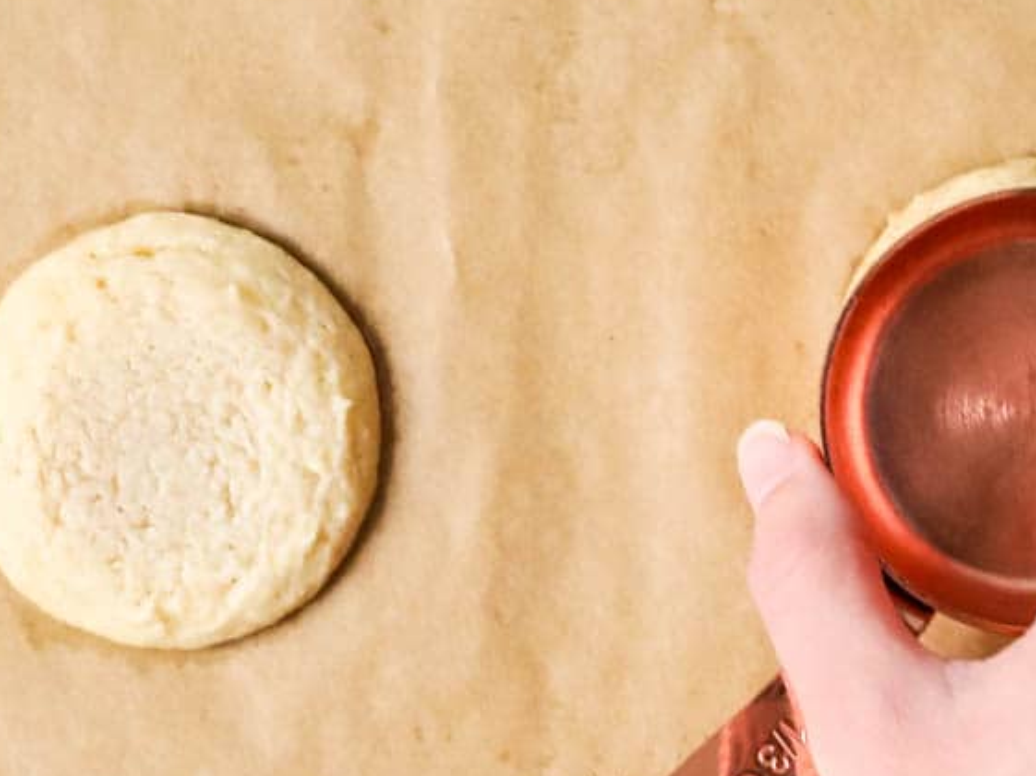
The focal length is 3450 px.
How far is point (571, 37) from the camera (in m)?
0.55
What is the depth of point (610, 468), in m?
0.55
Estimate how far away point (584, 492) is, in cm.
54.8
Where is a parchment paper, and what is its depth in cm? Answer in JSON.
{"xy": [564, 292], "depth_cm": 54.8}
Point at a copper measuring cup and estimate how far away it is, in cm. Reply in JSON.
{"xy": [946, 521], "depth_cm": 50.8}
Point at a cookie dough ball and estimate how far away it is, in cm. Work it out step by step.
Location: (168, 431)
Opposite edges: (141, 647), (198, 211)
Span in pixels = √((198 − 141)² + (647 − 211)²) = 440 px
Real span ≈ 6.9 cm
Distance from the camera = focal length × real span / span in pixels = 3450 × 6.9 / 440 = 54.1 cm
